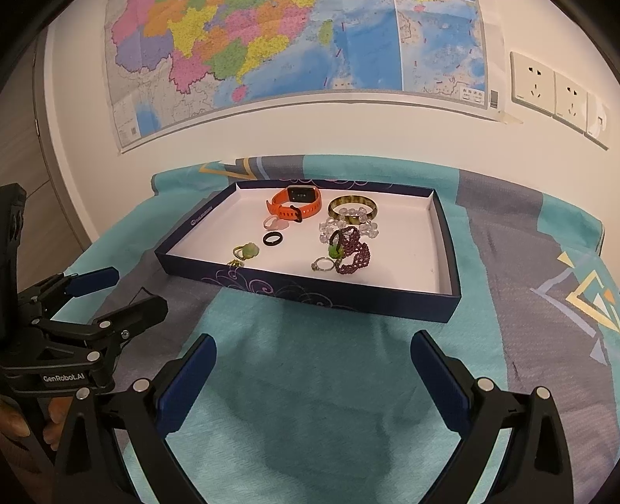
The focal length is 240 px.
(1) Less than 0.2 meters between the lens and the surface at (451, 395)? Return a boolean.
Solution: True
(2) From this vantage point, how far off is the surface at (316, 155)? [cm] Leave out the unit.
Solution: 38
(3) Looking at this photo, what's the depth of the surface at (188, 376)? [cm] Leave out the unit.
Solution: 7
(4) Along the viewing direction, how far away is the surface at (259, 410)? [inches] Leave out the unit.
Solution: 5
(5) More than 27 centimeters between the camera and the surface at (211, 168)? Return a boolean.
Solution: True
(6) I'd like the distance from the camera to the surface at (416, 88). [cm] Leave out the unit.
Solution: 27
